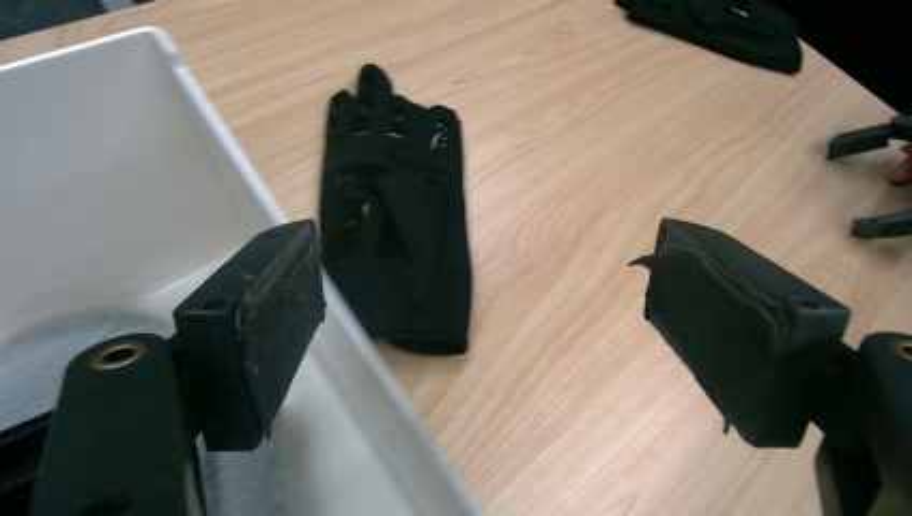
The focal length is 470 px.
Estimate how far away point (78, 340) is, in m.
0.226
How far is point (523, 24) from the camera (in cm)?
42.6
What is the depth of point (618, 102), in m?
0.400
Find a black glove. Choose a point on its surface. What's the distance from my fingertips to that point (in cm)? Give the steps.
Where the fingertips would meet: at (497, 266), depth ≈ 11.2 cm
Black glove: at (396, 263), depth ≈ 27.8 cm
Forward = object depth − fingertip depth = 27.8 − 11.2 = 16.6 cm
Right of the fingertips ≈ -4.5 cm
Down from the fingertips ≈ 0.1 cm
Straight-line distance = √(forward² + right² + down²) = √(16.6² + (-4.5)² + 0.1²) = 17.2 cm
